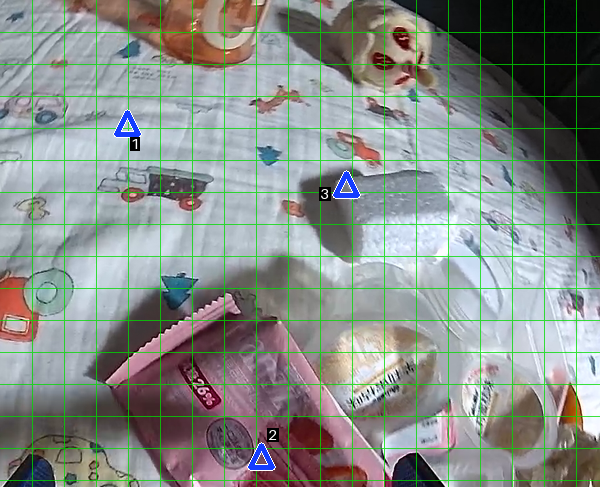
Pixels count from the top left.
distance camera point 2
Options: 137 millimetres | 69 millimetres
137 millimetres
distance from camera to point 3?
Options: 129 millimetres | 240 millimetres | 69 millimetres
240 millimetres
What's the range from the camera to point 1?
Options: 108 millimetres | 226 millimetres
226 millimetres
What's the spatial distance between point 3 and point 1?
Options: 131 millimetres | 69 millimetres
131 millimetres
